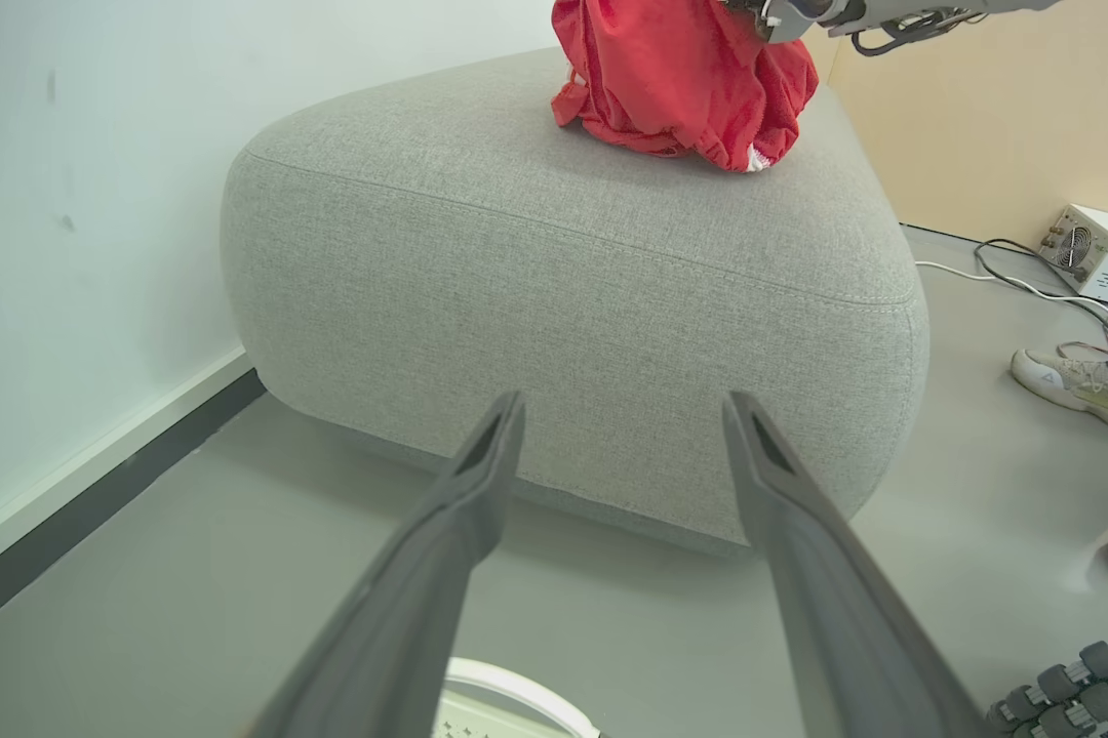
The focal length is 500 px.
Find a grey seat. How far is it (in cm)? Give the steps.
Location: (471, 254)
Edges: (222, 240), (926, 344)
Size in pixels = √((926 - 222)² + (344 - 240)²) = 712 px
Physical size ≈ 51.0 cm
Distance = focal length × physical size / size in pixels = 500 × 51.0 / 712 = 35.8 cm
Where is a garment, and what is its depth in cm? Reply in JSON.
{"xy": [681, 88], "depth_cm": 31.0}
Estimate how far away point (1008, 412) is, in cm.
78.9
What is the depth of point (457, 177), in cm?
33.2
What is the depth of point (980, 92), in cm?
118.0
